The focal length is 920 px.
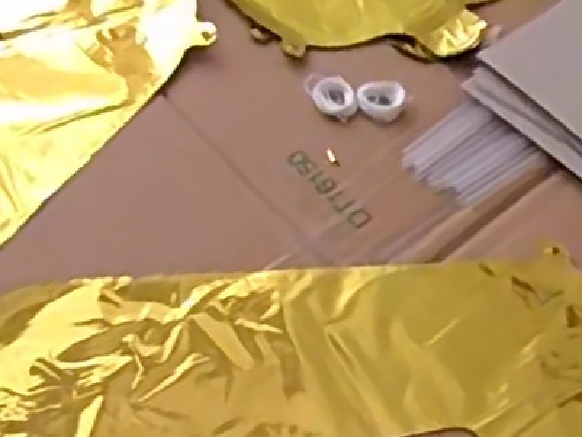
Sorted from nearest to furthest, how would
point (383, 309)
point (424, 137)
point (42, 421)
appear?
point (42, 421), point (383, 309), point (424, 137)

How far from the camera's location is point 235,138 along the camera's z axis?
1.841ft

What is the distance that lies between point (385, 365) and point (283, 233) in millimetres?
96

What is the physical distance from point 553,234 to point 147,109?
253mm

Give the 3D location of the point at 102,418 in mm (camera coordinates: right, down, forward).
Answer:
(-97, 103, 463)

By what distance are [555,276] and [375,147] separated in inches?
5.09

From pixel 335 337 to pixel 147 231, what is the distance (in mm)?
122

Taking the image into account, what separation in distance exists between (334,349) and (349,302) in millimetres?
29

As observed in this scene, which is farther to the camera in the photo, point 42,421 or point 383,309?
point 383,309

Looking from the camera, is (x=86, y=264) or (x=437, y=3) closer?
(x=86, y=264)

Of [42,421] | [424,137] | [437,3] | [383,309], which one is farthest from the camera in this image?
[437,3]

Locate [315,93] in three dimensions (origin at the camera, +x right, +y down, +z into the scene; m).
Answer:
(0.015, -0.078, 0.585)

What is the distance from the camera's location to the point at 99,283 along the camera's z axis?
0.500 m

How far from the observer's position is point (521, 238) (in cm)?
54.6

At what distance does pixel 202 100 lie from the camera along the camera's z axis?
0.578 m

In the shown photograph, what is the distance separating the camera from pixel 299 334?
49.5cm

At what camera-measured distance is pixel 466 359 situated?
0.494 metres

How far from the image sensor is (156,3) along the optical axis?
1.989 ft

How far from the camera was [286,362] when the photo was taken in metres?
0.487

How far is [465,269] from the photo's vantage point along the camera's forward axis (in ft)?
1.744

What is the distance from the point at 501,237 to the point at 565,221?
3.9cm

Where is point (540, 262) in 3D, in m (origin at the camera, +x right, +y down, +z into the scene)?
(0.140, 0.025, 0.537)

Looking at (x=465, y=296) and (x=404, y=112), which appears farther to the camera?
(x=404, y=112)
